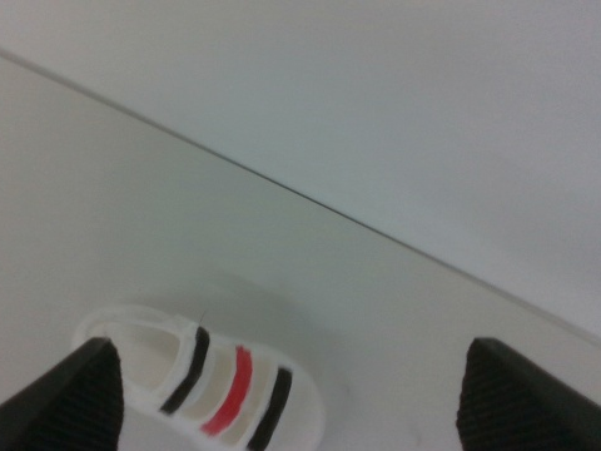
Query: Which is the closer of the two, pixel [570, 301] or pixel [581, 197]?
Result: Pixel [581, 197]
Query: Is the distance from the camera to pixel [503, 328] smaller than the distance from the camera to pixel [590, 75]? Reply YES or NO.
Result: NO
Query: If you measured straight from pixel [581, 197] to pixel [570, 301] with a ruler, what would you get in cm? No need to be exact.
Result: 9 centimetres
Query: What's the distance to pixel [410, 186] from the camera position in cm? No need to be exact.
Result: 28 centimetres
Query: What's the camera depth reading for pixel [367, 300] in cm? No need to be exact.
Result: 33 centimetres
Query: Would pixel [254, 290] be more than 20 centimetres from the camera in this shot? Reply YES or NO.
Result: YES
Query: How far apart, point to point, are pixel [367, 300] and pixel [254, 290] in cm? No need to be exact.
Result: 6 centimetres
